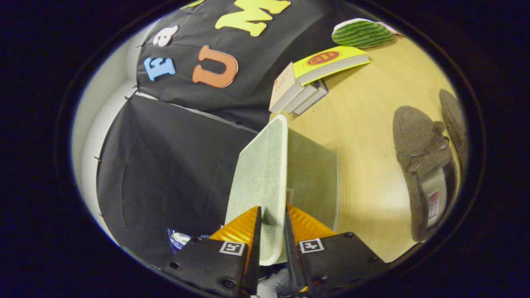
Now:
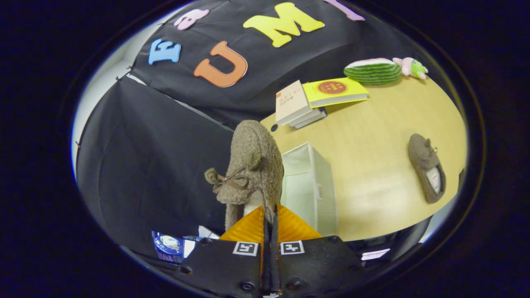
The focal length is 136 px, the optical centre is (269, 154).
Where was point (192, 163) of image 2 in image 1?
[209, 164]
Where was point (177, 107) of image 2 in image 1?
[188, 114]
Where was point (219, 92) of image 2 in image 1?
[221, 93]
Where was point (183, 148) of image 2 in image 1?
[199, 151]
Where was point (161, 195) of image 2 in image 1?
[181, 197]
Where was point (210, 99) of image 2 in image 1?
[216, 100]
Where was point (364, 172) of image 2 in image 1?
[380, 162]
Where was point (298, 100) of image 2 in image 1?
[288, 80]
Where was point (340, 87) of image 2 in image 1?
[331, 55]
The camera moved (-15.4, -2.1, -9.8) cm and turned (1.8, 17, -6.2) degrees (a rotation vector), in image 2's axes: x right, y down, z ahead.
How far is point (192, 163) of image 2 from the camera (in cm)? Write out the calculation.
Match in image 1: (209, 164)
Lens distortion: too large to triangulate
Estimated depth ≈ 85.3 cm
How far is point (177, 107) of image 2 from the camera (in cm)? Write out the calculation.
Match in image 1: (188, 114)
Lens distortion: too large to triangulate
Estimated depth ≈ 78.2 cm
